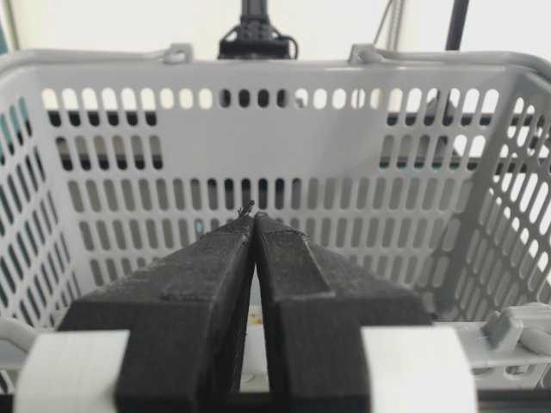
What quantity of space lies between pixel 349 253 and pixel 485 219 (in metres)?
0.13

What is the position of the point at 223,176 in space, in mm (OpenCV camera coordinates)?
(-39, -24, 506)

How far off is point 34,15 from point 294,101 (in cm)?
99.8

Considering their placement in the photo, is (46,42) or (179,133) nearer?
(179,133)

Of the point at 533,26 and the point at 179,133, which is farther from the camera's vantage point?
the point at 533,26

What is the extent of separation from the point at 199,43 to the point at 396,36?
0.47m

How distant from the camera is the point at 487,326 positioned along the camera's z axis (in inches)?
3.51

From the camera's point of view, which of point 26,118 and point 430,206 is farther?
point 430,206

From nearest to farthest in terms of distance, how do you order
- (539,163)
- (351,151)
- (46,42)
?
(539,163) < (351,151) < (46,42)

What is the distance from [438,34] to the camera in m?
1.31

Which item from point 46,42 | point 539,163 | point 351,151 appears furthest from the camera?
point 46,42

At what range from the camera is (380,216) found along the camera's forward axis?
536 millimetres

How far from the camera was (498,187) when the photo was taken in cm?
48.0

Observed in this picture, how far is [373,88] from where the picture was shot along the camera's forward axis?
18.09 inches

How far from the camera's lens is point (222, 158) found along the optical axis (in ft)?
1.63

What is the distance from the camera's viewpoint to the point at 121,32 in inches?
49.21

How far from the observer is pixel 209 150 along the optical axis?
1.611ft

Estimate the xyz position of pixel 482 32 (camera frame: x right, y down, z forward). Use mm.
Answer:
(541, -426, 1358)

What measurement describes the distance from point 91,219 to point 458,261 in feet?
1.49

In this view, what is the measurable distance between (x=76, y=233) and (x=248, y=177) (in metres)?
0.17

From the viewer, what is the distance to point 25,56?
0.44 metres

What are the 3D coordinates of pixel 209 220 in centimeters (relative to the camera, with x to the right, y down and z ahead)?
(-5.4, 1.7, 52.7)

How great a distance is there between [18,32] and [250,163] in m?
0.99
